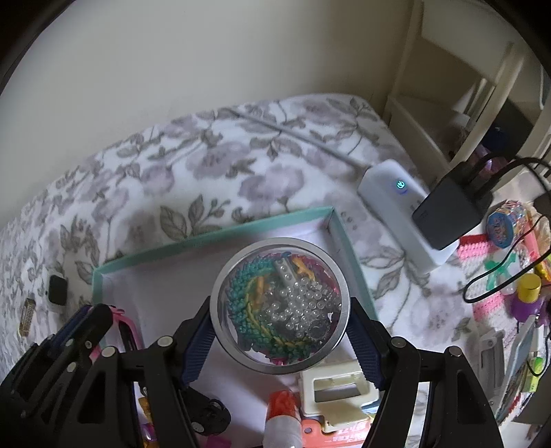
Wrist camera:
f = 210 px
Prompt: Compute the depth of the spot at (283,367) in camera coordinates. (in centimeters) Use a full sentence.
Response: The distance between the lens and the spot at (283,367) is 8.5 centimeters.

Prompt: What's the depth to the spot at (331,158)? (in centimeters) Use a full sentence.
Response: From the viewpoint of this photo, the spot at (331,158) is 22.7 centimeters away.

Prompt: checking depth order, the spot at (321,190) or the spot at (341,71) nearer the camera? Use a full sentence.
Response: Between the spot at (321,190) and the spot at (341,71), the lens is nearest to the spot at (321,190).

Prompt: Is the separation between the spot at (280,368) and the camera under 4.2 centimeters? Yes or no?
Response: No.

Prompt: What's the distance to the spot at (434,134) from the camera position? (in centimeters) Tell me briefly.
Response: The spot at (434,134) is at a depth of 37.4 centimeters.

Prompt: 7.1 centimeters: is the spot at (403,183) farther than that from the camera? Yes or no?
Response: Yes.

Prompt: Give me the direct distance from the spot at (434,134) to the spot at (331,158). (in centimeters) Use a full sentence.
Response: The estimated distance from the spot at (331,158) to the spot at (434,134) is 40.1 centimeters.

